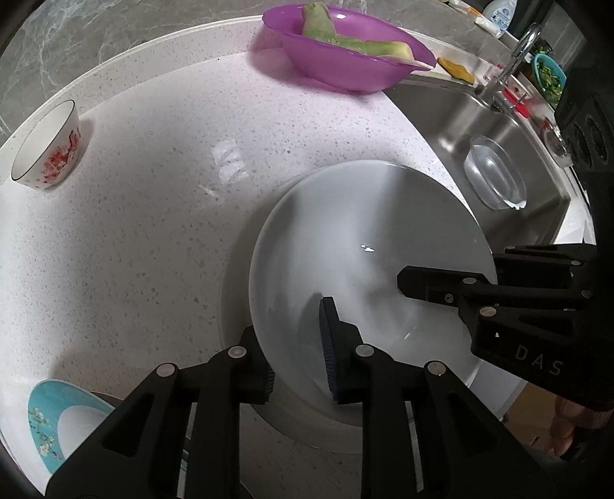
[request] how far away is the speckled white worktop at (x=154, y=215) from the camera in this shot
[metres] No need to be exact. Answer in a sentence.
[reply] The z-distance from the camera to the speckled white worktop at (x=154, y=215) is 0.16 m.
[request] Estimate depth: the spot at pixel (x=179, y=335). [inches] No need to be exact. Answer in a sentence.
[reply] Along the camera's viewing axis, the spot at pixel (x=179, y=335) is 6 in out.
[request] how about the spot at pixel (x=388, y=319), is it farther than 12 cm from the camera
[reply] Yes.
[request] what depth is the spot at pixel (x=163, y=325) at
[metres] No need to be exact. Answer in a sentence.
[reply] In this image, the depth of the spot at pixel (x=163, y=325) is roughly 0.15 m.
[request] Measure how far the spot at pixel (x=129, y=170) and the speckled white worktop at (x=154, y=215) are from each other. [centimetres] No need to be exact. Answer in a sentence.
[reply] The spot at pixel (x=129, y=170) and the speckled white worktop at (x=154, y=215) are 6 cm apart.
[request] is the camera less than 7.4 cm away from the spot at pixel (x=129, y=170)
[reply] No.
